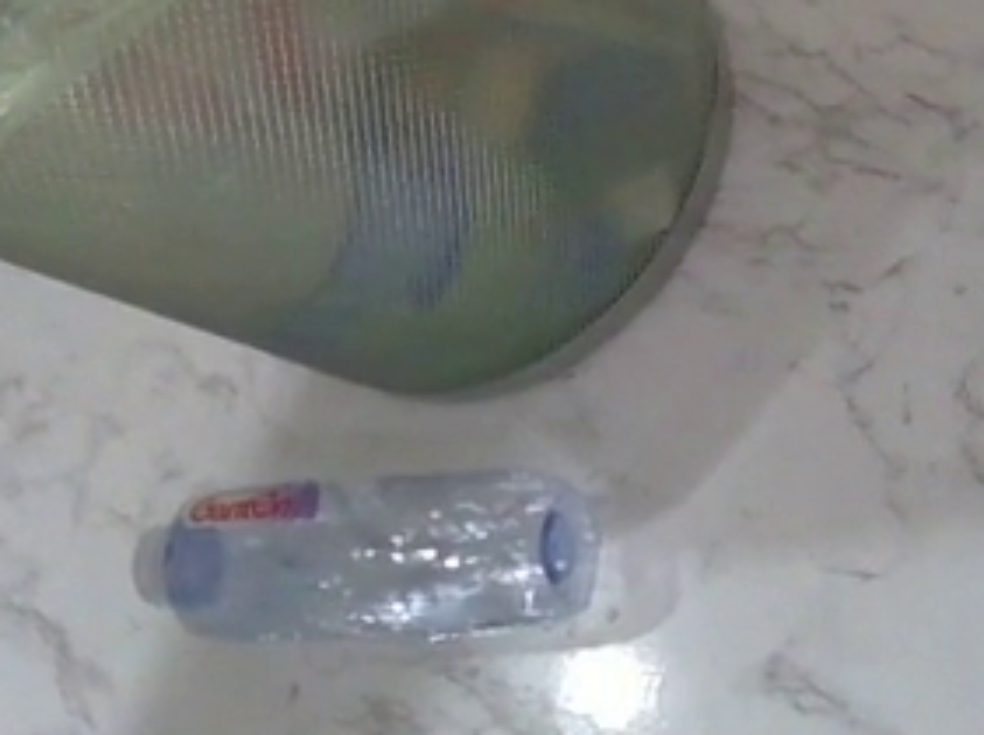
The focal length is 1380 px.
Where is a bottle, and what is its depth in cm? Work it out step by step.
Position in the image: (474, 551)
Edges: (365, 481), (373, 635)
Size in pixels = √((373 - 365)² + (635 - 481)²) = 154 px
Actual size ≈ 5.2 cm
Depth = focal length · actual size / size in pixels = 1380 · 5.2 / 154 = 46.6 cm
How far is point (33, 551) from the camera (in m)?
0.62
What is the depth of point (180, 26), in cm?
30.3
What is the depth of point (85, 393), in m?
0.64
